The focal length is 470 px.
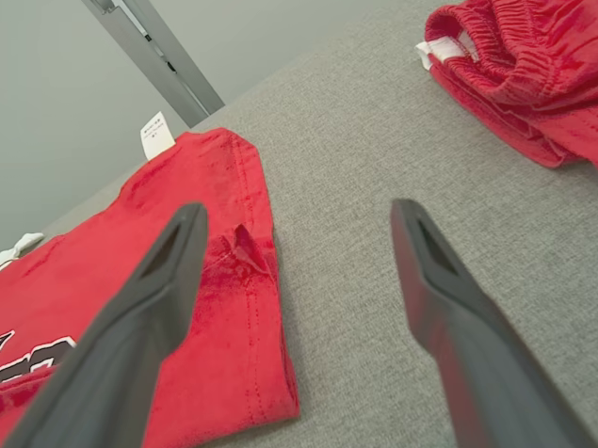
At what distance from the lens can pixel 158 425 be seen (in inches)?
8.64

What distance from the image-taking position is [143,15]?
2.176 feet

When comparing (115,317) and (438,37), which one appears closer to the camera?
(115,317)

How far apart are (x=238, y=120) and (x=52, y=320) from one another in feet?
0.705

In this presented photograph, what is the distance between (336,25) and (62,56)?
43.4 cm

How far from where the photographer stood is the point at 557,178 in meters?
0.208

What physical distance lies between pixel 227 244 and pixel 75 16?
1.910ft

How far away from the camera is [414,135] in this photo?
0.269 m

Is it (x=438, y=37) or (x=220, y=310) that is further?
(x=438, y=37)

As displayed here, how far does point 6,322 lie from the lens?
1.174ft

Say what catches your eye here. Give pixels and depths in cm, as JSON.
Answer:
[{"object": "garment", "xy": [236, 329], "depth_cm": 22.8}]

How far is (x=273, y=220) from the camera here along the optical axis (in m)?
0.279

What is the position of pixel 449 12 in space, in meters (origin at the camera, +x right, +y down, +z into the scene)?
(0.085, -0.119, 0.254)

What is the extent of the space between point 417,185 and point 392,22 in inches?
8.53

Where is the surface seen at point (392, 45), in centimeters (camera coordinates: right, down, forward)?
(7.4, -14.1, 35.8)

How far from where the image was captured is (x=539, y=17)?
0.240 metres

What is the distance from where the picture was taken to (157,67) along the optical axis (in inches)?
27.92

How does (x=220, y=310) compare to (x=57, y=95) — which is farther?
(x=57, y=95)
